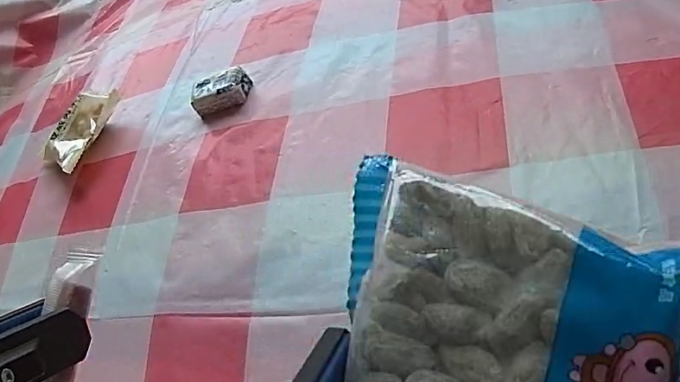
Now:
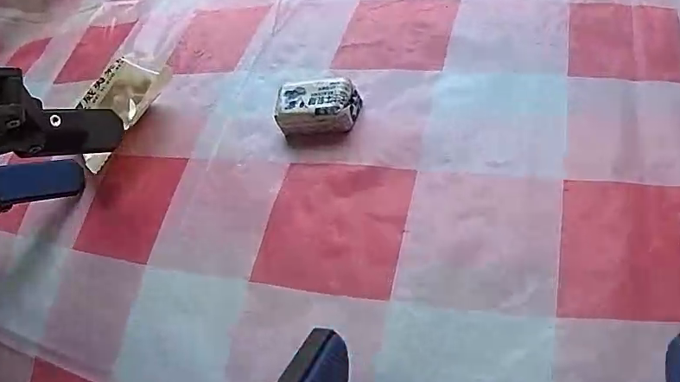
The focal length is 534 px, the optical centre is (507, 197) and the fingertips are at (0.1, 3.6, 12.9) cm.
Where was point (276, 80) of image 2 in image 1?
[193, 82]
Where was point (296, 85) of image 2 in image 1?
[204, 78]
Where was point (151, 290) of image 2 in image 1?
[113, 244]
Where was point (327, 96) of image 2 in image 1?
[224, 79]
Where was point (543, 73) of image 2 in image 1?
[379, 31]
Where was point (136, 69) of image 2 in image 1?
[92, 98]
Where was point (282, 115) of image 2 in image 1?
[195, 101]
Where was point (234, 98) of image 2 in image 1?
[166, 103]
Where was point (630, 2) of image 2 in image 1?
out of view
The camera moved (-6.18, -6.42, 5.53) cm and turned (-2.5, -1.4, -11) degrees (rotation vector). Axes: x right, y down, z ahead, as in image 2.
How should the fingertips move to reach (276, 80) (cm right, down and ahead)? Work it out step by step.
Match in image 1: (193, 82)
Lens distortion: too large to triangulate
Depth by eye: about 23.8 cm
Right of the camera: about -11.2 cm
Down from the camera: about -5.7 cm
Offset = (right, down, depth) - fingertips = (-11.2, -5.7, 23.8) - (0.1, 3.6, 12.9) = (-11.3, -9.3, 10.9) cm
Would the fingertips close on that exact spot? no
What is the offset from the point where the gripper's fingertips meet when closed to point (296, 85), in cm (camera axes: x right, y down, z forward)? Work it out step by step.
Match in image 1: (204, 78)
Lens distortion: too large to triangulate
Depth by eye: about 21.5 cm
Right of the camera: about -9.1 cm
Down from the camera: about -4.9 cm
Offset = (right, down, depth) - fingertips = (-9.1, -4.9, 21.5) - (0.1, 3.6, 12.9) = (-9.2, -8.5, 8.6) cm
Would the fingertips close on that exact spot? no
